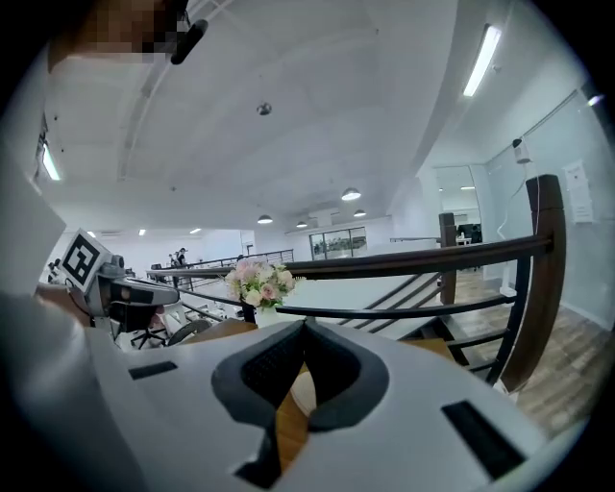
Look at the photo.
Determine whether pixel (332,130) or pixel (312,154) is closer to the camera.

pixel (332,130)

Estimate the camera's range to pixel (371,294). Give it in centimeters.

174

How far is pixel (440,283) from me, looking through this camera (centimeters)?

141

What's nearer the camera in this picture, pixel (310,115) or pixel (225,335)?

pixel (225,335)

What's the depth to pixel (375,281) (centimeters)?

174

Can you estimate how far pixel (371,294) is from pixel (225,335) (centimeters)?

169

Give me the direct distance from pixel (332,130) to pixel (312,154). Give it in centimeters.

80

